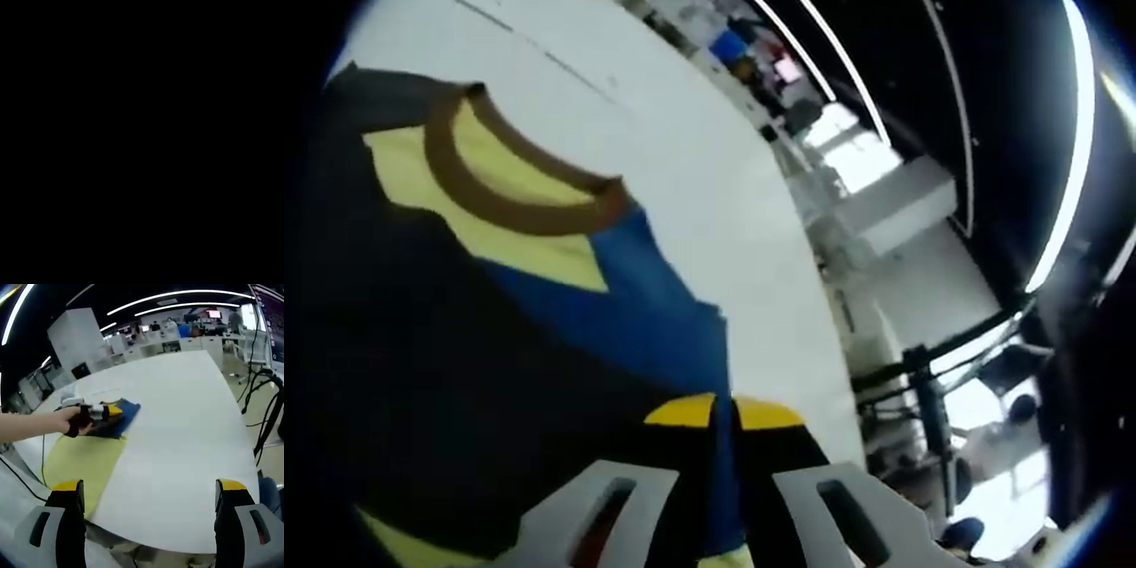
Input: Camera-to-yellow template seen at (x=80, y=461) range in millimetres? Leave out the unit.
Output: 340
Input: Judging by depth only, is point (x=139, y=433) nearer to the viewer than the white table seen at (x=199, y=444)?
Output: no
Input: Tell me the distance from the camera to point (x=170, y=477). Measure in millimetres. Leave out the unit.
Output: 228
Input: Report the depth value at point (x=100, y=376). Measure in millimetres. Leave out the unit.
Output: 1079
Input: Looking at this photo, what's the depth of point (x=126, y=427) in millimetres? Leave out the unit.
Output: 385
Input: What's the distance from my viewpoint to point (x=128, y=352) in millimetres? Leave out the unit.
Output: 2248
